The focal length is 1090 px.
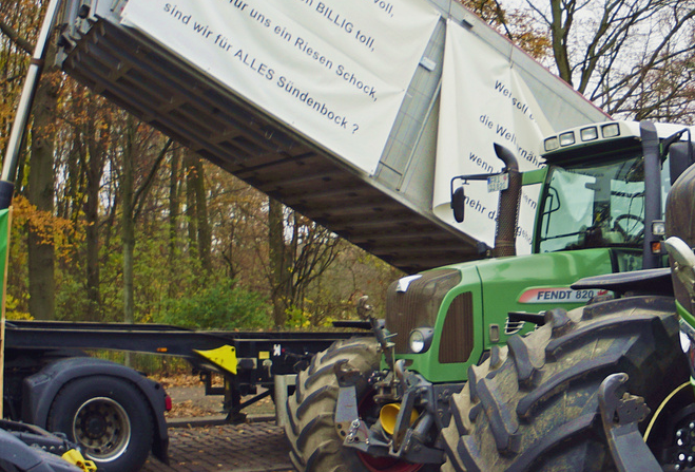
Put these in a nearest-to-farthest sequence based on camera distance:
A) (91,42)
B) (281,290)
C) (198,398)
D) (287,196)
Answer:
(91,42)
(287,196)
(198,398)
(281,290)

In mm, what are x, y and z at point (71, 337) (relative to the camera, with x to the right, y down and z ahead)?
(-2520, 939, 10800)

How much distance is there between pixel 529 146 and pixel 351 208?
1765mm

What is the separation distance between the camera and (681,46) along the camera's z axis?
16.6m

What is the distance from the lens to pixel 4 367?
1064 centimetres

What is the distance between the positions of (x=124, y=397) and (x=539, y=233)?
440 centimetres

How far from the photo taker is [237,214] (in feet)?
75.4

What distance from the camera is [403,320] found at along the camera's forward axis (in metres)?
7.69

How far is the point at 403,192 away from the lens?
9.60 metres

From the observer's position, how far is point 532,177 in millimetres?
8709

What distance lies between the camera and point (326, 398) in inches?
326

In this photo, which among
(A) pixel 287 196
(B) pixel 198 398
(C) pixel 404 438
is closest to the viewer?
(C) pixel 404 438

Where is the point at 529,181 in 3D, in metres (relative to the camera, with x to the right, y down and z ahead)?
(1.46, -0.44, 8.73)

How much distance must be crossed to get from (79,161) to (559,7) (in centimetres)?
889

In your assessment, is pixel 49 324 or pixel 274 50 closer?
pixel 274 50

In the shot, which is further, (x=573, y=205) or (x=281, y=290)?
(x=281, y=290)

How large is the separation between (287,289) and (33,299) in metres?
6.63

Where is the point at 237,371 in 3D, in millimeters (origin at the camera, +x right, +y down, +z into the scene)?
(-1098, 1386, 11637)

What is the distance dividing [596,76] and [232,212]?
8.41 m

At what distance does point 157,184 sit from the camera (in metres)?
23.3

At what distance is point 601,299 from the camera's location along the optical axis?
4972 millimetres

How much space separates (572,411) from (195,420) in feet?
32.1

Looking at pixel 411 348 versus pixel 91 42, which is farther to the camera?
pixel 91 42
